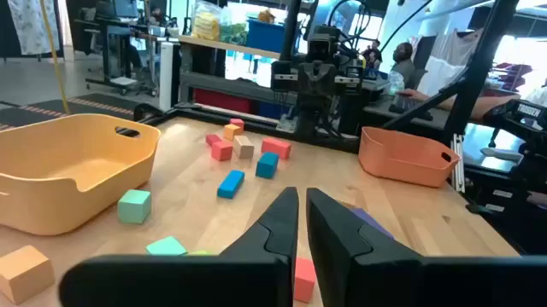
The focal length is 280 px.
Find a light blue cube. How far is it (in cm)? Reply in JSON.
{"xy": [167, 246], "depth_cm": 27.9}
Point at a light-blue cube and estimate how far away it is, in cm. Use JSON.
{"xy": [135, 201], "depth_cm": 33.8}
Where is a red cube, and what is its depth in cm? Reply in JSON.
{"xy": [220, 152], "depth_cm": 55.0}
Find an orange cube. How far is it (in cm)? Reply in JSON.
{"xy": [27, 276], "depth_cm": 23.1}
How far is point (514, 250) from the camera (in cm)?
43.8
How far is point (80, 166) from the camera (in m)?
0.433
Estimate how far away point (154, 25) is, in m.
3.920
